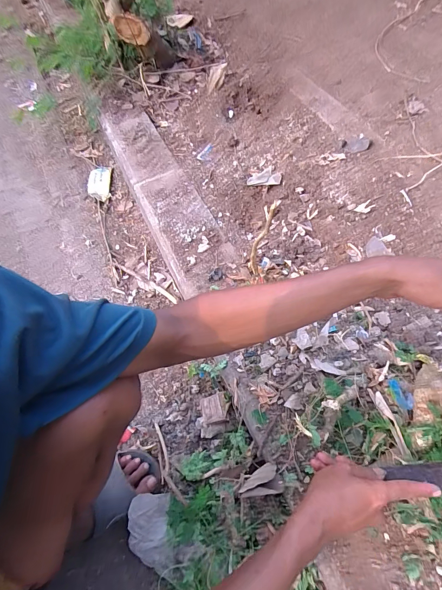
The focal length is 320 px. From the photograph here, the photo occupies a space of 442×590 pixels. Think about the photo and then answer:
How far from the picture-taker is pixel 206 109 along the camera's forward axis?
42.49 inches

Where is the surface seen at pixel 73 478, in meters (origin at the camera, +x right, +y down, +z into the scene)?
(-0.148, 0.184, 0.326)

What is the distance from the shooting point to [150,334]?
32.7cm

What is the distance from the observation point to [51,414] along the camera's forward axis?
28.2 cm

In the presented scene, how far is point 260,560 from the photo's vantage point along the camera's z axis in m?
0.33

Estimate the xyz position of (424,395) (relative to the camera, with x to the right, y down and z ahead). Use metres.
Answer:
(0.309, 0.152, 0.479)

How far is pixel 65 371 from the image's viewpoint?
0.27 metres

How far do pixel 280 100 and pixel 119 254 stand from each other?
2.467 ft

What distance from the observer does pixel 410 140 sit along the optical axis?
2.984 feet

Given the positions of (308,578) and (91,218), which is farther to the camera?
(91,218)

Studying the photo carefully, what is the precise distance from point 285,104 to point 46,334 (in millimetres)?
1094

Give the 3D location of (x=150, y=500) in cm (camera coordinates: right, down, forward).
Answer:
(-12.2, 35.8, 56.3)

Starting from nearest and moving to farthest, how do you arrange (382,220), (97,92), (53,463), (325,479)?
(53,463) < (325,479) < (382,220) < (97,92)

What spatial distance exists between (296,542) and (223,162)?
0.89m

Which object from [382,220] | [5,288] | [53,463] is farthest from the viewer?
[382,220]

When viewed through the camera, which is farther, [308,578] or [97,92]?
[97,92]

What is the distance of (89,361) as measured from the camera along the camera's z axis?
27.8 cm

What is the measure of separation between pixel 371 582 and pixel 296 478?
0.506ft

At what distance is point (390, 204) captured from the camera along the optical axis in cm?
77.2

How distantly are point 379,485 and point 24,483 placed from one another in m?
0.37

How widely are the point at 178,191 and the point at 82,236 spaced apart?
336 millimetres

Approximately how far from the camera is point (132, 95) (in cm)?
114.4

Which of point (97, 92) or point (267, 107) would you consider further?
point (97, 92)
